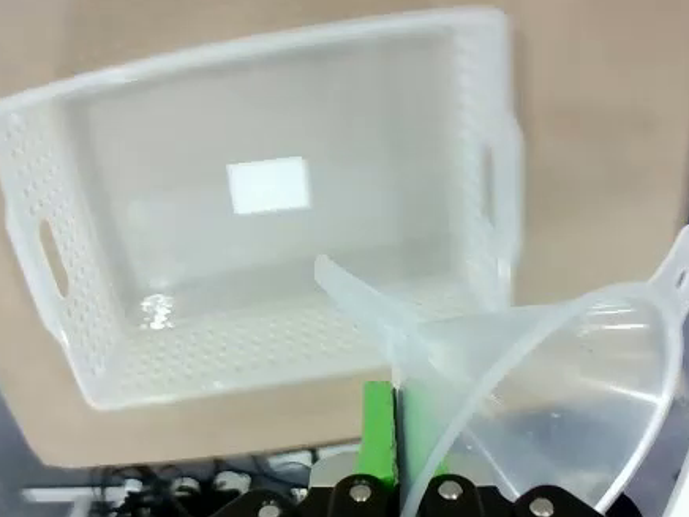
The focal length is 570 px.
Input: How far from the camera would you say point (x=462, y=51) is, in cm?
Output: 33.5 cm.
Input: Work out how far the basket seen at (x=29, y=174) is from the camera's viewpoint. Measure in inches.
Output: 12.1 in.
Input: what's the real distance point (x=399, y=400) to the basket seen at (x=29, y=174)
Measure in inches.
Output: 10.9 in.
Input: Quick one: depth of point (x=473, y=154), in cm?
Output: 36.2 cm.
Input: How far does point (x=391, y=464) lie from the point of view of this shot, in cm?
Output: 11.1 cm.
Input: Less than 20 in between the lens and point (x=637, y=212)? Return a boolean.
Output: True
